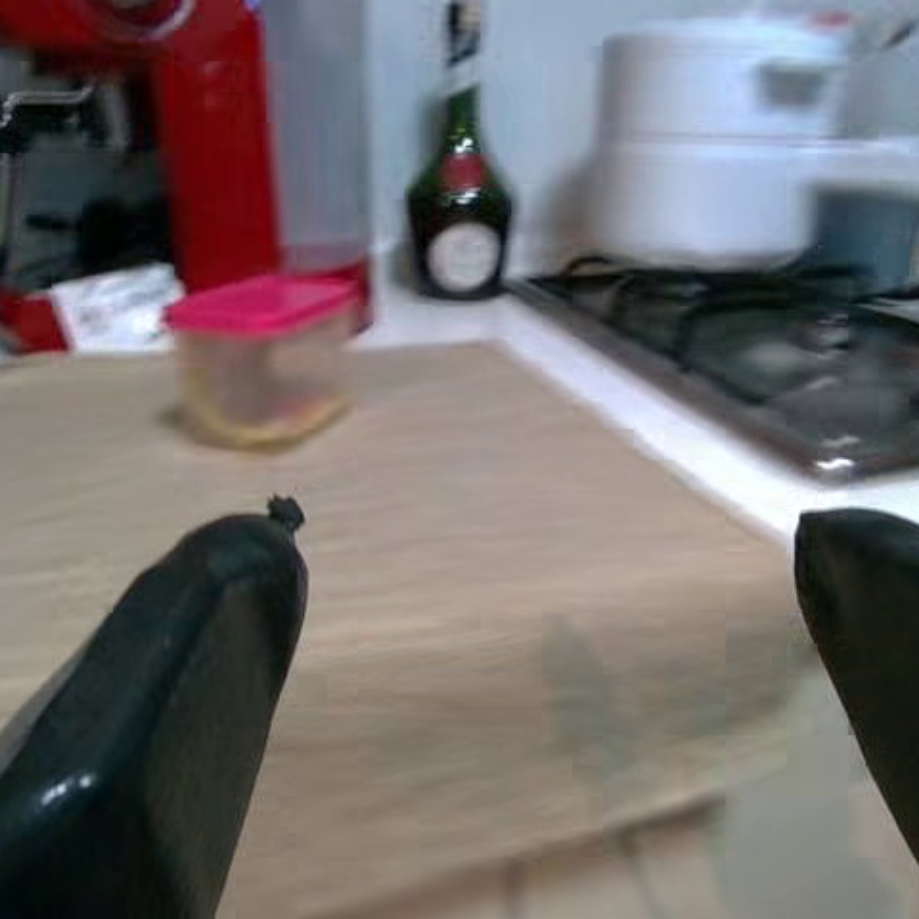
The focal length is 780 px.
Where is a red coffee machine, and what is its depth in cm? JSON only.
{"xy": [173, 134], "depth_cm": 48.2}
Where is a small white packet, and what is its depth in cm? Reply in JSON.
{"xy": [106, 301], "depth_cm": 50.6}
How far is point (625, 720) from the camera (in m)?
0.28
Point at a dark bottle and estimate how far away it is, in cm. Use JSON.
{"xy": [456, 180], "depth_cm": 65.5}
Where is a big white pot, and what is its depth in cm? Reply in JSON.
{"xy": [741, 165], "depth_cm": 57.1}
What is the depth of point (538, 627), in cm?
26.2
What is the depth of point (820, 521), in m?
0.10
